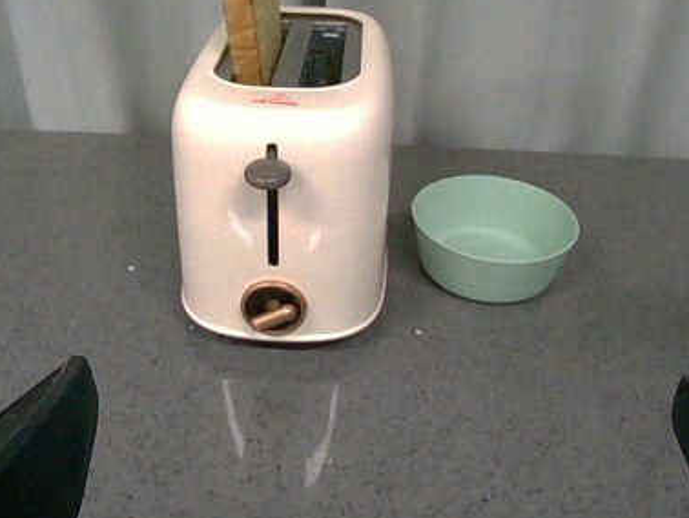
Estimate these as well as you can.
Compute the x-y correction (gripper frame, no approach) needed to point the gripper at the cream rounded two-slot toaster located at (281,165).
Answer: Left 2.5 cm, down 8.6 cm
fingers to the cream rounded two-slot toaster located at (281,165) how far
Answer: Approximately 27.8 cm
